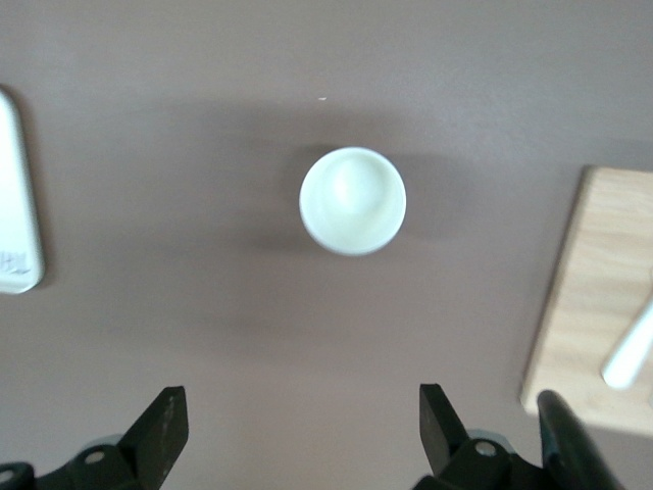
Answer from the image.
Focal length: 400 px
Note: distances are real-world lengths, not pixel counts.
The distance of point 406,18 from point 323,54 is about 7.2 centimeters.
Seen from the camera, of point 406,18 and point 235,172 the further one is point 235,172.
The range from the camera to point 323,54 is 33.3 centimeters.
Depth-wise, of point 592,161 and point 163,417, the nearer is point 163,417.
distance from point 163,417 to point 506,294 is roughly 32.5 centimeters
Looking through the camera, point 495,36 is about 31.0 centimeters away.
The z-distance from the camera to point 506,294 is 36.7 centimeters.
